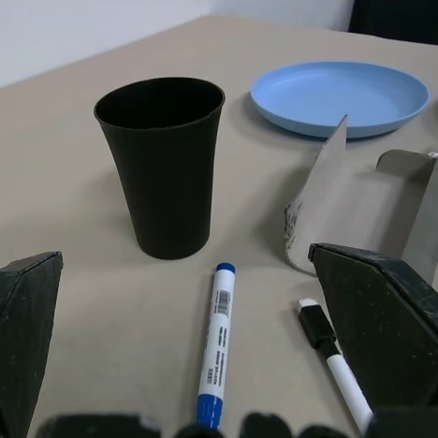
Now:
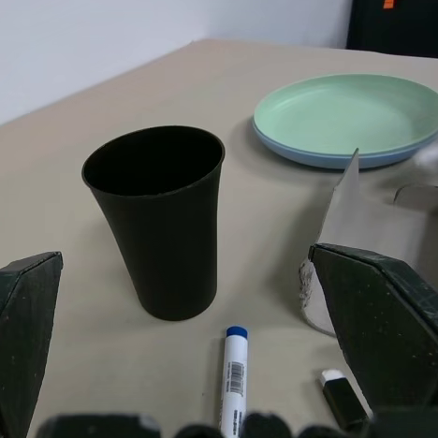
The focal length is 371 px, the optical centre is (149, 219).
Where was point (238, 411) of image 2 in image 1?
[223, 328]
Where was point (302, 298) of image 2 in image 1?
[286, 238]
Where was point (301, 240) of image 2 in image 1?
[288, 194]
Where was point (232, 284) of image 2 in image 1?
[223, 231]
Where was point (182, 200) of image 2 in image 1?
[185, 139]
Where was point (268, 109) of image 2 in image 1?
[266, 81]
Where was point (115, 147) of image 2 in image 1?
[124, 94]
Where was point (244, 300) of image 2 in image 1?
[234, 245]
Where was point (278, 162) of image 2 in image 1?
[272, 130]
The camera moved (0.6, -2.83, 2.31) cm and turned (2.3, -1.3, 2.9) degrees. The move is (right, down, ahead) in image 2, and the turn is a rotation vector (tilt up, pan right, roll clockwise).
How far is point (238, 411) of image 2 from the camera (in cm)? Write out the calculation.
In image 1: (223, 328)
Lens distortion: small
With the camera's turn undone = (223, 328) rotated by (-2.3, 1.3, -2.9) degrees = (239, 341)
Disparity in y = 341 - 411 = -70 px
Pixels from centre = 341 - 219 = 122 px
Depth = (focal length * move down - pixels from centre * move ahead) / disparity = (371 * (-2.83) - 122 * 2.31) / (-70) = (-1049.93 - 281.82) / (-70) = -1331.75 / (-70) = 19.0 cm
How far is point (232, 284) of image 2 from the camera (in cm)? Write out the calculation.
In image 1: (223, 231)
Lens distortion: small
With the camera's turn undone = (223, 231) rotated by (-2.3, 1.3, -2.9) degrees = (233, 242)
Disparity in y = 242 - 284 = -42 px
Pixels from centre = 242 - 219 = 23 px
Depth = (focal length * move down - pixels from centre * move ahead) / disparity = (371 * (-2.83) - 23 * 2.31) / (-42) = (-1049.93 - 53.13) / (-42) = -1103.06 / (-42) = 26.3 cm
